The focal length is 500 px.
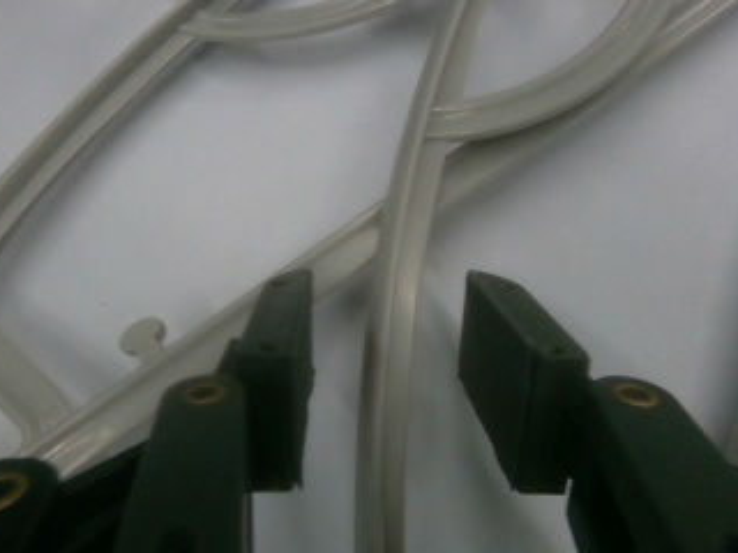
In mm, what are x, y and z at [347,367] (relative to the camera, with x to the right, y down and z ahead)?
(-5, 22, 119)

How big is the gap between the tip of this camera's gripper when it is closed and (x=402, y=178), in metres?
0.028

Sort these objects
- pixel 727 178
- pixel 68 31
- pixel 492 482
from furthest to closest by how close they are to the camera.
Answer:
pixel 68 31, pixel 727 178, pixel 492 482

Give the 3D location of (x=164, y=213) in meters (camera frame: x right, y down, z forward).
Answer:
(-0.056, -0.017, 0.134)

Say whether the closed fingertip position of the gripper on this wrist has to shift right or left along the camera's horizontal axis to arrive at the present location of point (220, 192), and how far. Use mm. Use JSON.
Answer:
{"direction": "left", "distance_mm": 44}

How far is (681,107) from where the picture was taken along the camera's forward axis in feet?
0.450

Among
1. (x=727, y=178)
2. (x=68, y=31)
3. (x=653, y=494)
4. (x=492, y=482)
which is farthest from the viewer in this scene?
(x=68, y=31)

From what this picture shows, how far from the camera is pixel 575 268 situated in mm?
124

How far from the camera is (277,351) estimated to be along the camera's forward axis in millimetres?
69

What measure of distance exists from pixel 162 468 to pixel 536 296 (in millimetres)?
95

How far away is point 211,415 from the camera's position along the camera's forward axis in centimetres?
6.1

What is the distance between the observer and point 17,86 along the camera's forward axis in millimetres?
151

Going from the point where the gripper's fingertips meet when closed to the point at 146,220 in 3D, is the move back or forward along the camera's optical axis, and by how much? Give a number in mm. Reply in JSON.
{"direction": "forward", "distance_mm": 21}

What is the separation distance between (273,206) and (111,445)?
0.234 feet

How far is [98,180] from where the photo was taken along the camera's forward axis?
138 millimetres

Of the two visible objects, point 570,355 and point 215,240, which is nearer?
point 570,355

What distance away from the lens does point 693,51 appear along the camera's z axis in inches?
5.61

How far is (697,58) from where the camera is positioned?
14.2 cm

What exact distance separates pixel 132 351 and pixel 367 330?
0.063 meters

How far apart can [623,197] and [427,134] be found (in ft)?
0.186

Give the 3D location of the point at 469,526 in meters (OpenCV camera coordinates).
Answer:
(0.021, 0.053, 0.107)

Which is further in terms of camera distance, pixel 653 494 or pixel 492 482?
pixel 492 482

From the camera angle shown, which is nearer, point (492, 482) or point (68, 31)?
point (492, 482)

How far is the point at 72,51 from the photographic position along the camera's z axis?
15.4cm

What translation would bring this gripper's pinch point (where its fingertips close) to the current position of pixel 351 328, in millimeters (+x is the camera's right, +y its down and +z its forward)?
(-7, 6, 9)

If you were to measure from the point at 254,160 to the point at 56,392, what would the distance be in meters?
0.076

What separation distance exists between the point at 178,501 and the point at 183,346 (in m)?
0.043
